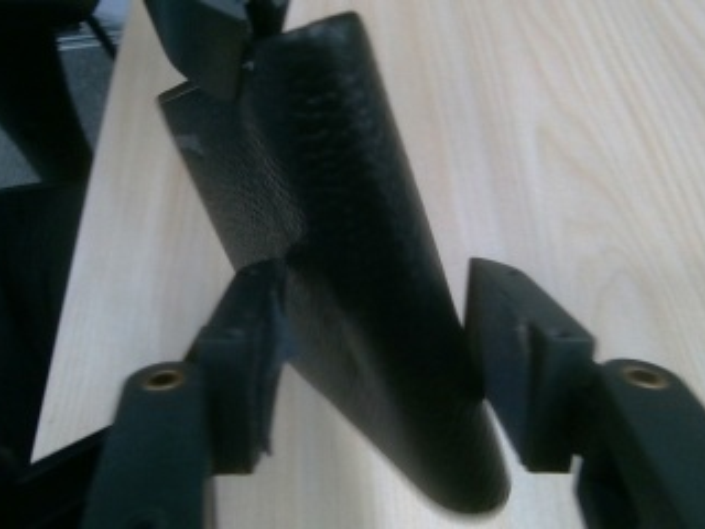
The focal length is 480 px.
Seen from the camera, pixel (701,349) lies at a depth of 20.4 centimetres.
Pixel (604,73) sits deeper in the scene than pixel (126,369), by 6.0 centimetres.
Weighing pixel (648,276) against pixel (322,322) for camera distance, the nearer is pixel (322,322).
The picture puts pixel (159,82) at a depth of 26.9 centimetres.
Looking through the camera, pixel (131,263) is about 22.5 centimetres away.
The actual distance between pixel (648,276) and pixel (131,263) is close to 23.8 centimetres.
Between pixel (701,349) and pixel (159,82), the distance is 29.8 centimetres.
